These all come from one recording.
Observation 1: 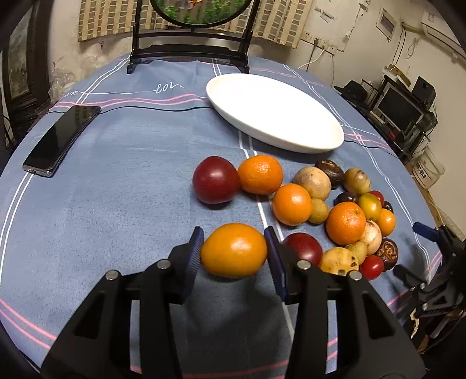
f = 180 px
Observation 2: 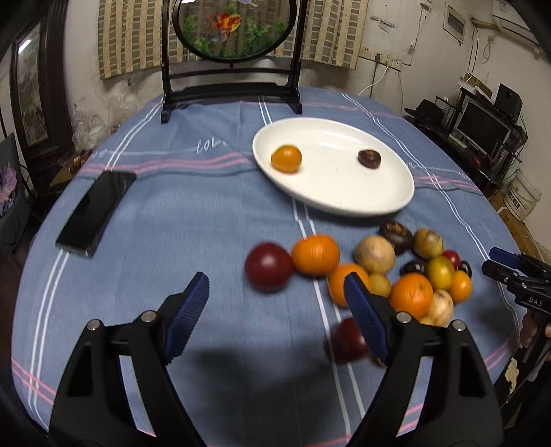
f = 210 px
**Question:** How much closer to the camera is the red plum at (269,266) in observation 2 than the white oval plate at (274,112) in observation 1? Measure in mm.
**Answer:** 141 mm.

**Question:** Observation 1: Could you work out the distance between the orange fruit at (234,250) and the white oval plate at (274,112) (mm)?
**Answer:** 277 mm.

